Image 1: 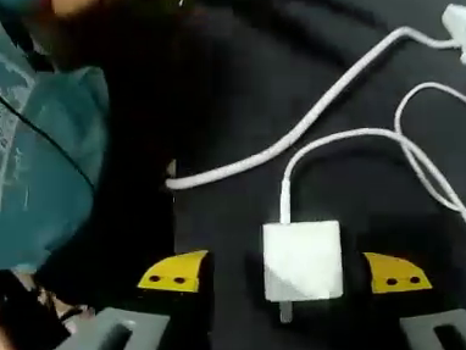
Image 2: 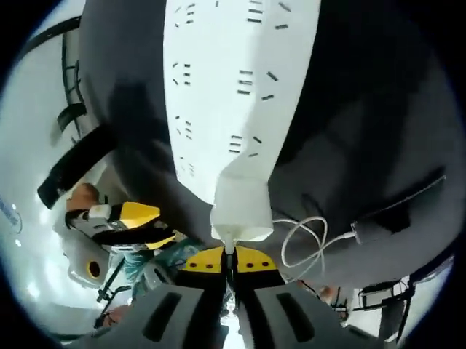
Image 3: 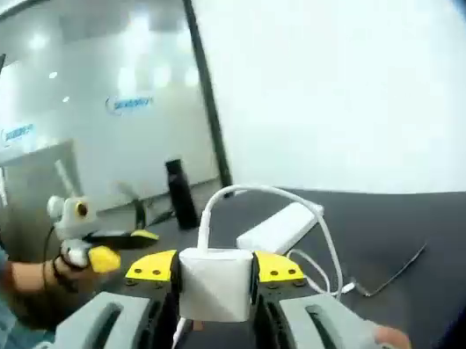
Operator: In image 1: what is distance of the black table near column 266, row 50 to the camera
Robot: Roughly 21.2 cm.
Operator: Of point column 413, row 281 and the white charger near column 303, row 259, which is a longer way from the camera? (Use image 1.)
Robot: The white charger near column 303, row 259 is the farther one.
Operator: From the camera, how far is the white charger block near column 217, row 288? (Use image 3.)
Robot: Roughly 9.1 cm.
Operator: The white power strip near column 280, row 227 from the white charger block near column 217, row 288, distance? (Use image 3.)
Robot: Close to 31.0 cm.
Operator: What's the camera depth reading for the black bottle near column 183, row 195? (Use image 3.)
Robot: Roughly 53.9 cm.
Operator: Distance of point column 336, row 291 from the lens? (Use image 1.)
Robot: Estimated at 12.2 cm.
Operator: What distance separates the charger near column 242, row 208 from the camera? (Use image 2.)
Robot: About 9.7 cm from the camera.
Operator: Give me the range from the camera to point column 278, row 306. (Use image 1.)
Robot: That's 15.5 cm.
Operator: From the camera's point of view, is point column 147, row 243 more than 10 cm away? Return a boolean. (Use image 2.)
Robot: true
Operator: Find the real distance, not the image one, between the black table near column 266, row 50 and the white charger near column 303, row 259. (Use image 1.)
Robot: Looks like 17.8 cm.
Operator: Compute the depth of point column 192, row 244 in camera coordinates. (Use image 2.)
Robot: The camera is 44.7 cm from point column 192, row 244.
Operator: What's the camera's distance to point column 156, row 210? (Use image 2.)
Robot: About 13.5 cm from the camera.
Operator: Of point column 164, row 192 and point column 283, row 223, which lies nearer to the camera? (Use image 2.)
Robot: The closer one is point column 283, row 223.
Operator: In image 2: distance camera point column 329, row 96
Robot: Approximately 8.6 cm.
